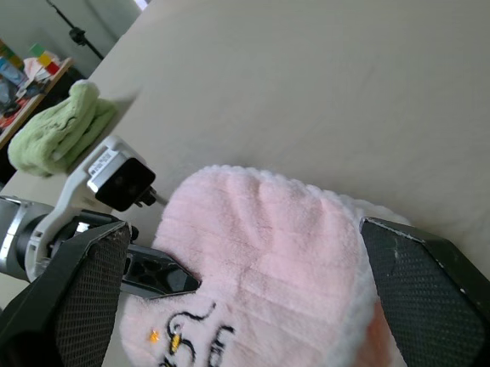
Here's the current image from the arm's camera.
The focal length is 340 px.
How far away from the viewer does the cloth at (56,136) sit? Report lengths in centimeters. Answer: 46.6 cm
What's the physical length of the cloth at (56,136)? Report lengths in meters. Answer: 0.167 m
